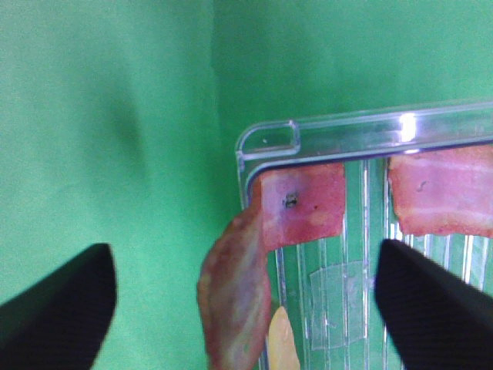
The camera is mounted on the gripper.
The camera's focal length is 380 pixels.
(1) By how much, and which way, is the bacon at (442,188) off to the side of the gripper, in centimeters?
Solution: 9.5 right
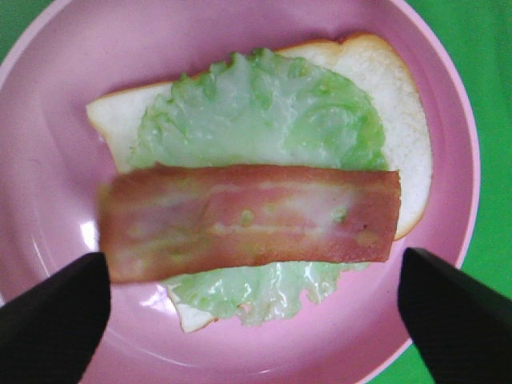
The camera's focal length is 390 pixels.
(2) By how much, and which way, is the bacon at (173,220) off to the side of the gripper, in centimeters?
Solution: 3.1 left
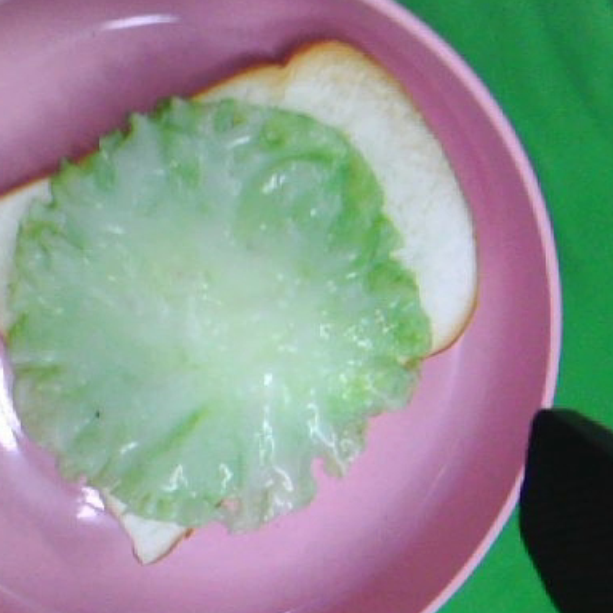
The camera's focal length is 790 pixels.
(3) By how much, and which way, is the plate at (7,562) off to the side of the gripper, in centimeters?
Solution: 5.5 left
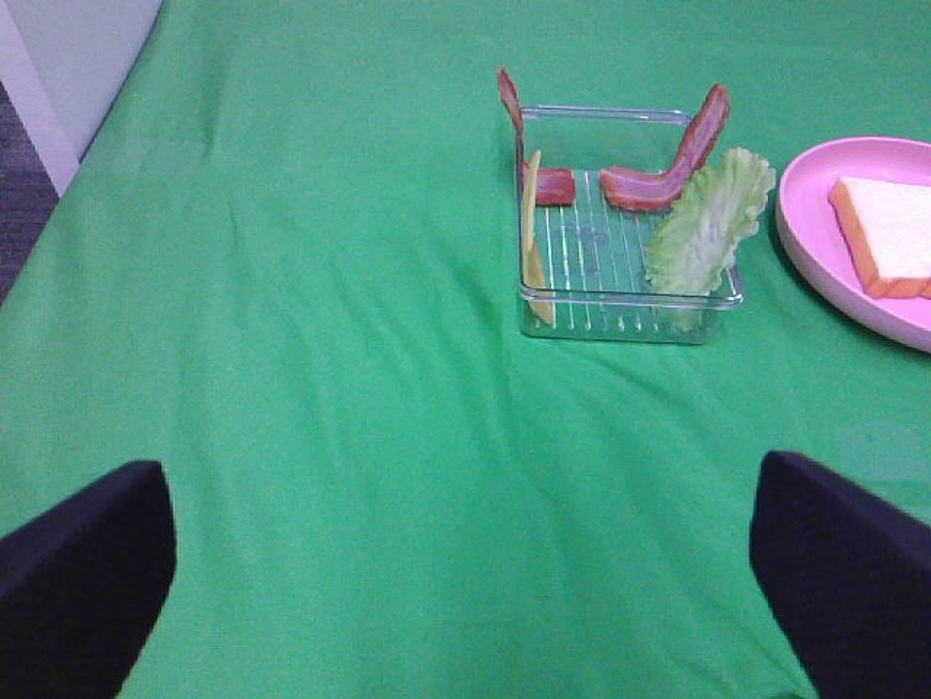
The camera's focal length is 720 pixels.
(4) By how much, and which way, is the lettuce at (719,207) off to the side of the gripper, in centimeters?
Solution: 16.8 right
